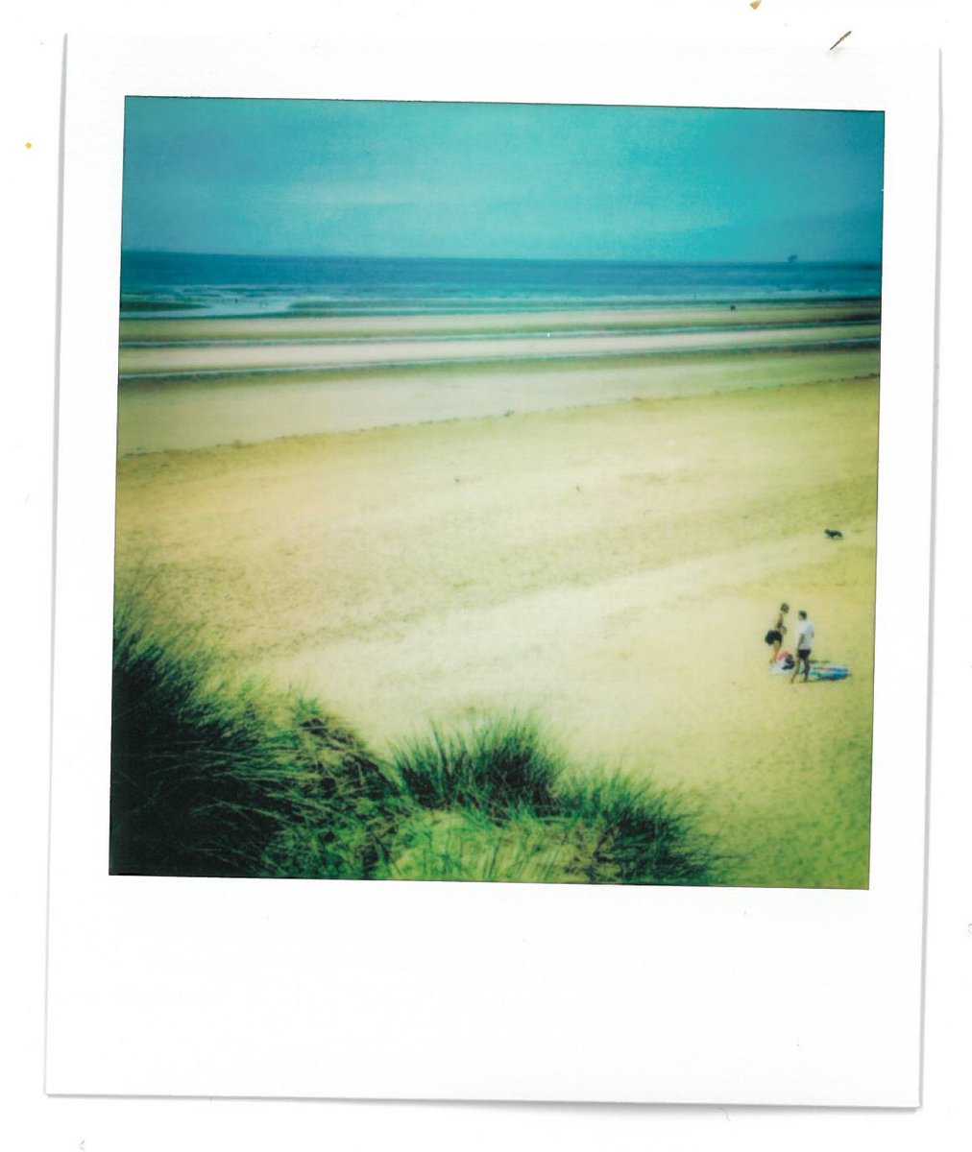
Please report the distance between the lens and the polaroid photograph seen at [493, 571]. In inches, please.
The camera is 6.0 inches from the polaroid photograph seen at [493, 571].
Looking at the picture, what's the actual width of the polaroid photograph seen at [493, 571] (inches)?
3.4 inches
